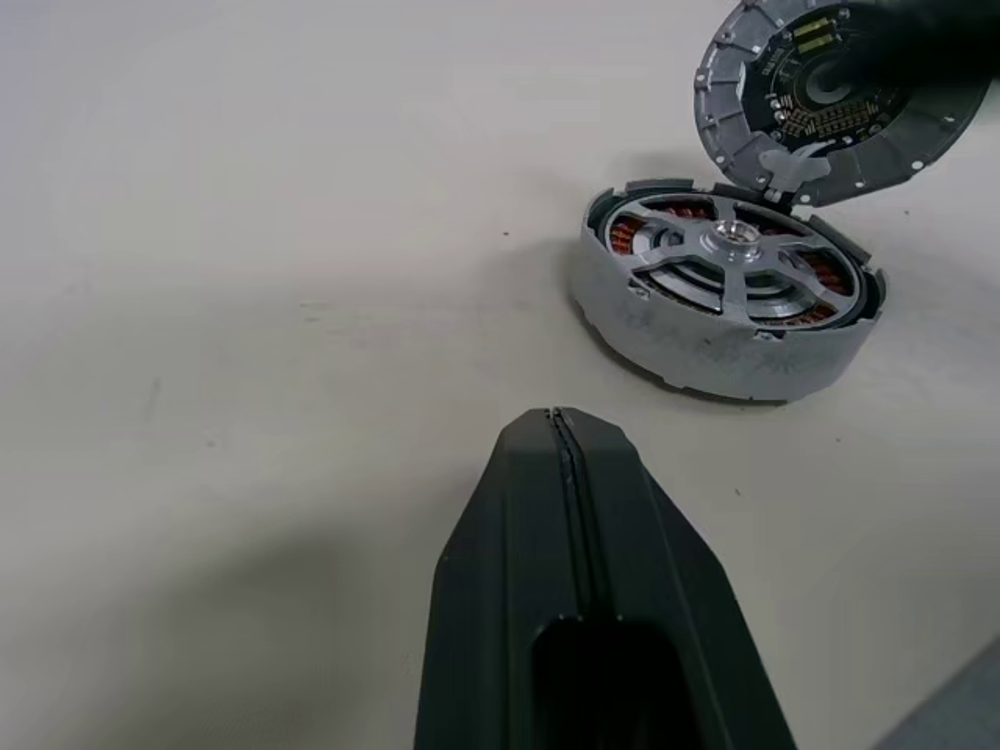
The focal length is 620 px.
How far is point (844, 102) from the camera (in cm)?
19.2
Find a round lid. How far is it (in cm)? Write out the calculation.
Position in the image: (797, 139)
Endpoints: (714, 37), (925, 168)
Apparent span = √((925 − 714)² + (168 − 37)²) = 248 px
Real span ≈ 7.8 cm
Distance = focal length × real span / apparent span = 620 × 7.8 / 248 = 19.5 cm
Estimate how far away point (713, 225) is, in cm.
19.7
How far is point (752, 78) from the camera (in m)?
0.201
